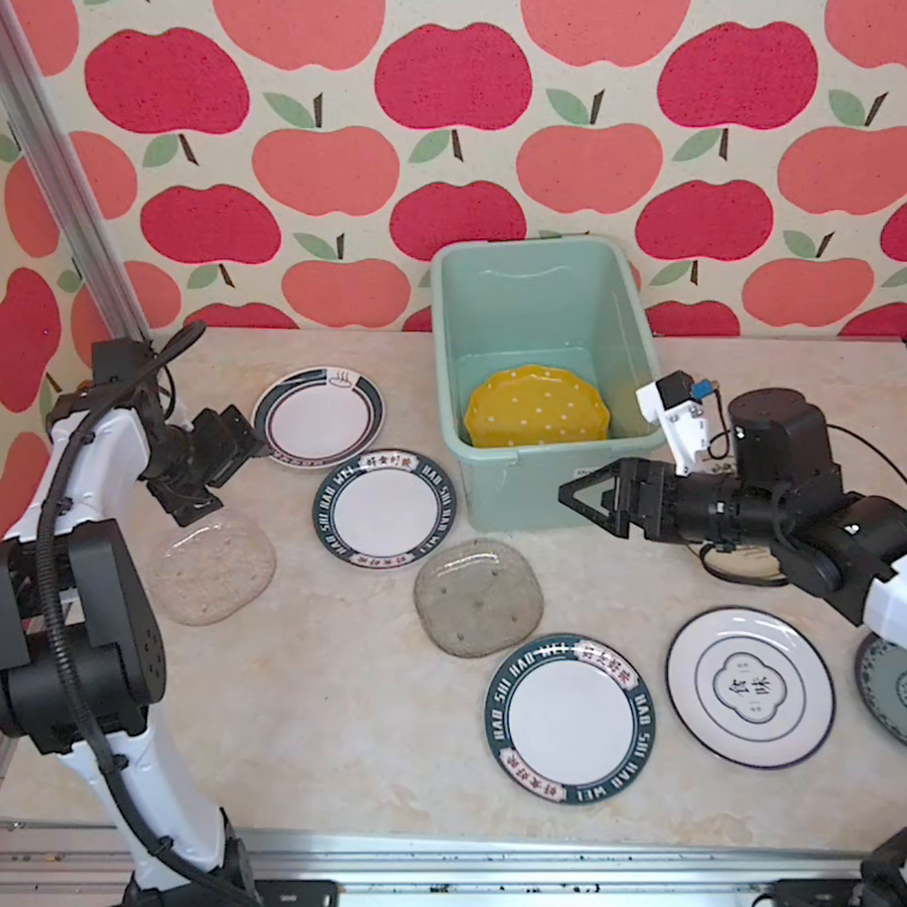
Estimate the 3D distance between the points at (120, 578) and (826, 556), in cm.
46.5
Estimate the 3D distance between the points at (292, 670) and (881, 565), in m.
0.636
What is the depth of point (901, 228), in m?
1.122
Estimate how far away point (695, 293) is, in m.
1.210
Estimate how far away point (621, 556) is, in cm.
100.5
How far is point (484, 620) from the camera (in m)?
0.952
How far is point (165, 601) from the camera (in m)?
0.960
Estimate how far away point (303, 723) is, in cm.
87.8
